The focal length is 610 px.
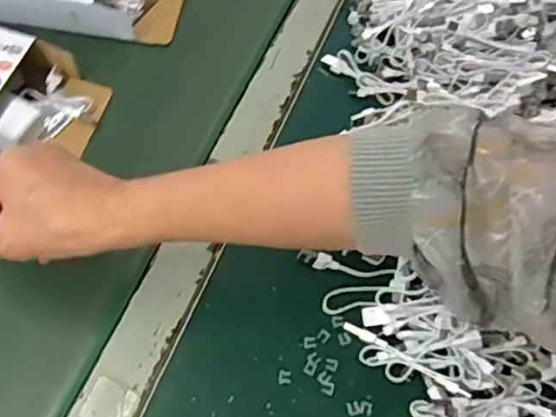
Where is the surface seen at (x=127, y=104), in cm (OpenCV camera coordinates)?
(-16.5, -11.3, 63.7)

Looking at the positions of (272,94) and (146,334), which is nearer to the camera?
(146,334)

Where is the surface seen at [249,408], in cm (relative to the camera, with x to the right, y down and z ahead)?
(-2.1, 12.8, 41.4)

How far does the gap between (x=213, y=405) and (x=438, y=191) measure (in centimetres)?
20.5

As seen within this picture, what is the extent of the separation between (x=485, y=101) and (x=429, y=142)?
169 mm

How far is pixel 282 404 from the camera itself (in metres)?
0.419

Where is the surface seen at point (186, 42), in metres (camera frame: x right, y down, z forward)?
(-0.100, -0.182, 0.638)

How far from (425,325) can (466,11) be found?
0.271m

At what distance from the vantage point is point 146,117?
2.143ft

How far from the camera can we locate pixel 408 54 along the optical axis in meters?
0.540

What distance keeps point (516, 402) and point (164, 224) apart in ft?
0.820

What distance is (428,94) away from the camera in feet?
1.630

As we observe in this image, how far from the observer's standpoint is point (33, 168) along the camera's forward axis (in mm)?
351

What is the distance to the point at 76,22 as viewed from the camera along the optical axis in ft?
1.766

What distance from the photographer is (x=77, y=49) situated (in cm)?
58.7

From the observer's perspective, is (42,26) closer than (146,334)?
No

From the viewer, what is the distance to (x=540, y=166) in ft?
1.004

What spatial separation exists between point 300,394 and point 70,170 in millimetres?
211

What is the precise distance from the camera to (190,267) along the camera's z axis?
0.451 meters

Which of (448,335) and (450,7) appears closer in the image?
(448,335)

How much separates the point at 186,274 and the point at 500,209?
220 mm
